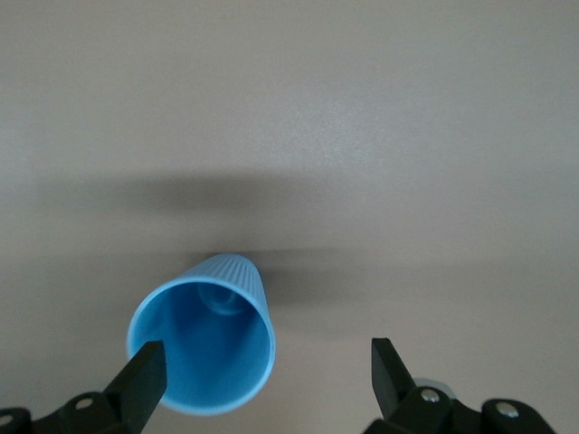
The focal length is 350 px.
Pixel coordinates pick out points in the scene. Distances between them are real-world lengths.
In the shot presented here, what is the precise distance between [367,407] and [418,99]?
0.914 feet

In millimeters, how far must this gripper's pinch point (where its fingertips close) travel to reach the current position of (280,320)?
148

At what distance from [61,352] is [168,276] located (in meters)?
0.122

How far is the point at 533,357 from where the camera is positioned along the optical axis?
0.321 meters

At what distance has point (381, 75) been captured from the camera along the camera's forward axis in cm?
27.7

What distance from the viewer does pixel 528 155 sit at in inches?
11.40

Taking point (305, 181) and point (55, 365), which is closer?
point (305, 181)

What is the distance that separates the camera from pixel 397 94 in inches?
11.00

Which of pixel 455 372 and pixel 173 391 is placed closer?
pixel 173 391

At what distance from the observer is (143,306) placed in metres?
0.183

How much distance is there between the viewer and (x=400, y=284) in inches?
12.05

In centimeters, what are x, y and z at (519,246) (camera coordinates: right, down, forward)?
(19.9, 2.4, 30.3)

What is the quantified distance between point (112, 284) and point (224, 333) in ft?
0.367

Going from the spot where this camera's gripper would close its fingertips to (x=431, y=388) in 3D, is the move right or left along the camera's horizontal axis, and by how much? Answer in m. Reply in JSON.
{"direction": "right", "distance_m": 0.053}

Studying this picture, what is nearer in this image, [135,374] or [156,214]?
[135,374]

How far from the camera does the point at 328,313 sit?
0.309m

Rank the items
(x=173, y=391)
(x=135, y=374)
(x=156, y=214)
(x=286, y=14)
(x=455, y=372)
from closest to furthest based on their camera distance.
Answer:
(x=135, y=374) → (x=173, y=391) → (x=286, y=14) → (x=156, y=214) → (x=455, y=372)

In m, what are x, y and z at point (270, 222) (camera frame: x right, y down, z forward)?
(-0.018, 0.004, 0.295)

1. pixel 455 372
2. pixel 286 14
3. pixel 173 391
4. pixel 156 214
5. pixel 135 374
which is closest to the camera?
pixel 135 374

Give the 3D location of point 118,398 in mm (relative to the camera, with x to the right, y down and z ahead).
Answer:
(-56, 58, 112)

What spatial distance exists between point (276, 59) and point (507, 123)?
195 millimetres

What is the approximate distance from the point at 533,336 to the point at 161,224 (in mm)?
347

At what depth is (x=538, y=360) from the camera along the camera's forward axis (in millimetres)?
321

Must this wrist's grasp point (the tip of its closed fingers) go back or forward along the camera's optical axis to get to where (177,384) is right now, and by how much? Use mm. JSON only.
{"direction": "forward", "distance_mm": 35}

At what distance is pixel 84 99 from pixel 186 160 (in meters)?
0.092

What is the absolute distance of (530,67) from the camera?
0.911 ft

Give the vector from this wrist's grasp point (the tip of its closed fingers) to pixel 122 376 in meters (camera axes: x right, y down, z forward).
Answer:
(-0.047, -0.006, -0.045)
